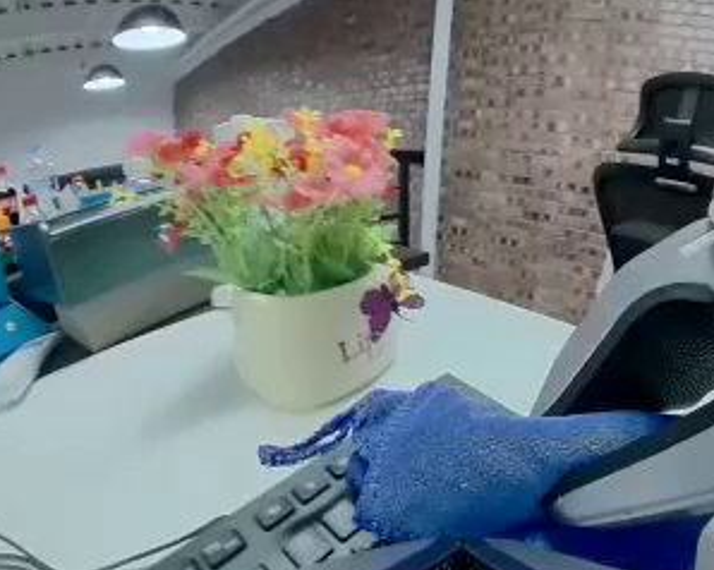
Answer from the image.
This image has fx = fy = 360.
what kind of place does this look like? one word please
office

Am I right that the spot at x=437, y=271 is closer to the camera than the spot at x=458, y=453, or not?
no

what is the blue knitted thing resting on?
it's resting on the black keyboard.

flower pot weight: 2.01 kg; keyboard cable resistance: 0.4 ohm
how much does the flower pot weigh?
2.01 kg

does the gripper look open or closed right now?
closed on the blue fabric

